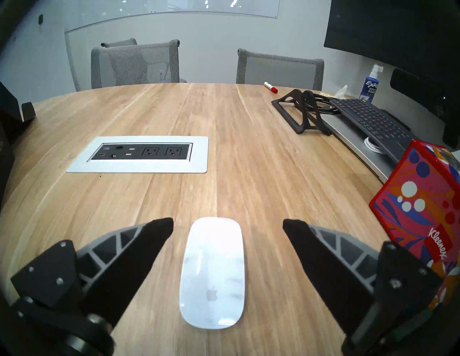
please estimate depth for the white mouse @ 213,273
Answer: 14.9 cm.
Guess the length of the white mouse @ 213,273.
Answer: 10.9 cm.
